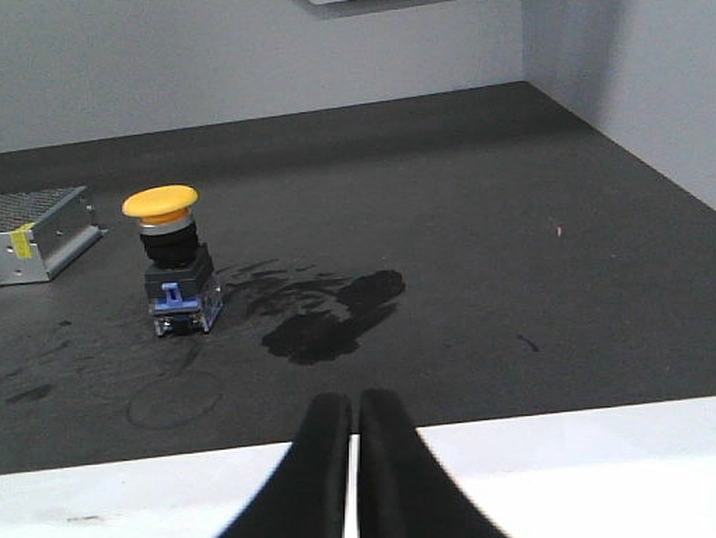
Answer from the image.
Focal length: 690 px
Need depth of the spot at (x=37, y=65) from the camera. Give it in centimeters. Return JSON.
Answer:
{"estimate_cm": 89.6}
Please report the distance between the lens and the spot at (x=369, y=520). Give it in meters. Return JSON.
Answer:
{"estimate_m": 0.094}
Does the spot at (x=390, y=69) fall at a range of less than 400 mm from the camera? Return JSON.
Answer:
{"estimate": false}
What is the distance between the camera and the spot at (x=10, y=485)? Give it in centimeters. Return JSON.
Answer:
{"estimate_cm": 25.0}
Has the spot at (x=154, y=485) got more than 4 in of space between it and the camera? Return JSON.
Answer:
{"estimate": true}
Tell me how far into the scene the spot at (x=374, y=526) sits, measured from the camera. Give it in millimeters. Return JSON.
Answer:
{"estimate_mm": 88}
